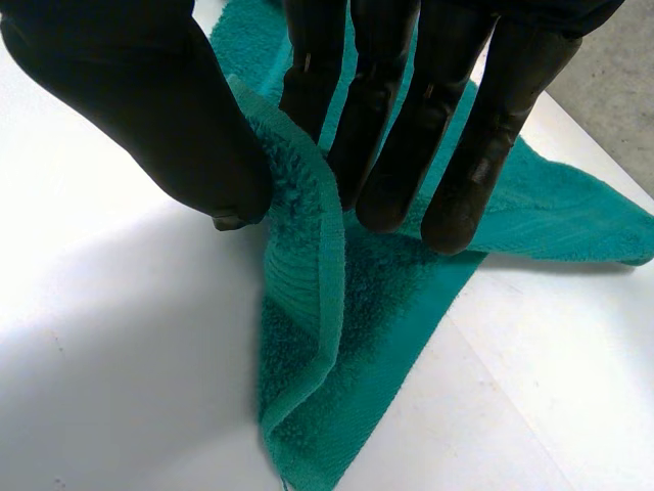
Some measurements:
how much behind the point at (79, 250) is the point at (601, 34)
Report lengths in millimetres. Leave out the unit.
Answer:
423
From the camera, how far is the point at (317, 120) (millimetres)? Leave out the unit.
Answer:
143
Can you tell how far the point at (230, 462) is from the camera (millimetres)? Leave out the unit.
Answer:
126
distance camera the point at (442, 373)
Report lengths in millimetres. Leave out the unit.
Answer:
184
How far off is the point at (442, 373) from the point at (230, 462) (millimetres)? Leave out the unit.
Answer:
102
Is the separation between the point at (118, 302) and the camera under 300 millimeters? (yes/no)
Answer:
Yes.
